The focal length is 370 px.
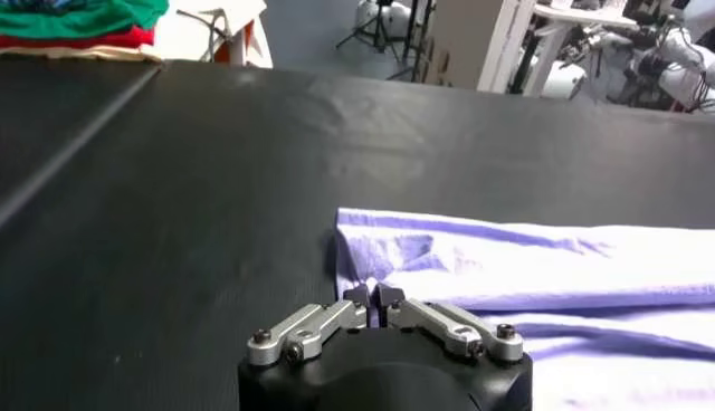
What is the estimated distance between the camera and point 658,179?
0.447 metres

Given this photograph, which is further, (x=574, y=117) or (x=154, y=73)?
(x=574, y=117)

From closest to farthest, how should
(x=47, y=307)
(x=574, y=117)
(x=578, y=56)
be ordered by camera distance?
(x=47, y=307) < (x=574, y=117) < (x=578, y=56)

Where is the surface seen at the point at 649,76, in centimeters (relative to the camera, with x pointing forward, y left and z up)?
(185.2, -148.6, 66.3)

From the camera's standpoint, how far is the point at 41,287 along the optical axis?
9.33 inches

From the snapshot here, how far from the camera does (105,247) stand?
0.880 ft

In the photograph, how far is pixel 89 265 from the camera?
0.255 metres

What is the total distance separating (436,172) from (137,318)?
0.981 ft

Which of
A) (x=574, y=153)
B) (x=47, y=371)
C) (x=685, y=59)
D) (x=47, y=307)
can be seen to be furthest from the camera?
(x=685, y=59)

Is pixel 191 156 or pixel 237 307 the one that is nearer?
pixel 237 307

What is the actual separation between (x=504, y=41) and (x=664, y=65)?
1.137 m

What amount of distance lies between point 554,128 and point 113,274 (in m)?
0.542

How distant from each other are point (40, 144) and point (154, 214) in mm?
163

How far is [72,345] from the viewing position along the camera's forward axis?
0.694 feet

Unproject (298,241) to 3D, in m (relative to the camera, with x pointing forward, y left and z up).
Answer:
(0.295, 0.048, -0.028)

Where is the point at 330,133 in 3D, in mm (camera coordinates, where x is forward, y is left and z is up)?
(430, 33, 85)

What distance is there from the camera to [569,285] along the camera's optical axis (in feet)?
0.851

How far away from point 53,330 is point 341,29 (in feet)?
12.849

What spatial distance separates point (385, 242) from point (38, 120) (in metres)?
0.388

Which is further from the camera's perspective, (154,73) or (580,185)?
(154,73)

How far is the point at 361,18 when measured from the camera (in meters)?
3.704

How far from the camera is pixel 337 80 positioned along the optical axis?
0.544 m

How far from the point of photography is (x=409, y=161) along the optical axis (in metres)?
0.405
